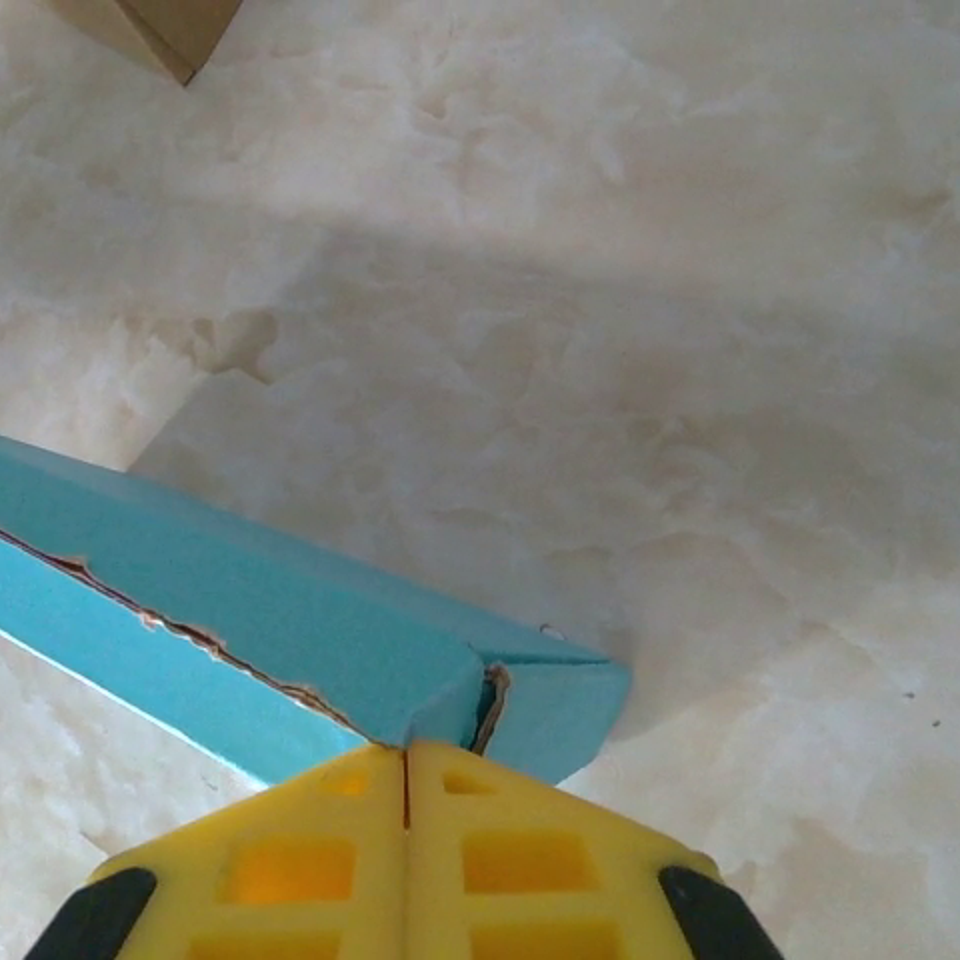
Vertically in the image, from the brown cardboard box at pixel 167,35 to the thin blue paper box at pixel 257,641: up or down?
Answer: down
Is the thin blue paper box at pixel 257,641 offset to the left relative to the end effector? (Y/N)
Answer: Y
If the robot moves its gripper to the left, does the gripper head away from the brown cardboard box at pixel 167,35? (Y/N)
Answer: N
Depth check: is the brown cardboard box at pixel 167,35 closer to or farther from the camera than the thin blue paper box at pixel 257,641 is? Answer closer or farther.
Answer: farther
